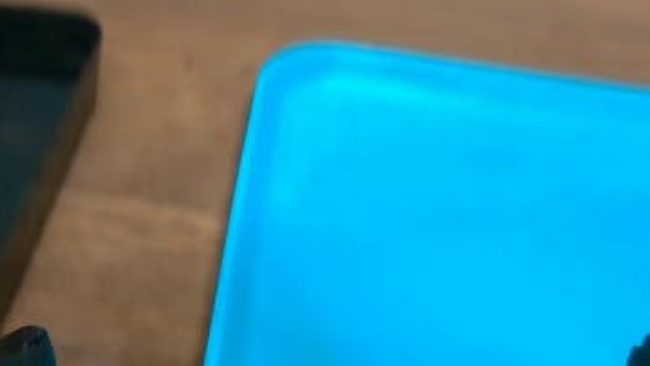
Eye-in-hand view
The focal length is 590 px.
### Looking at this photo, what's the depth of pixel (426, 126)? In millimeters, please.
The range from the camera to pixel (426, 126) is 337 mm.

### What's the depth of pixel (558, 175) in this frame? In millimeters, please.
From the look of it, pixel (558, 175) is 323 mm from the camera.

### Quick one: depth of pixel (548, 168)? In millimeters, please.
The camera depth at pixel (548, 168) is 326 mm.

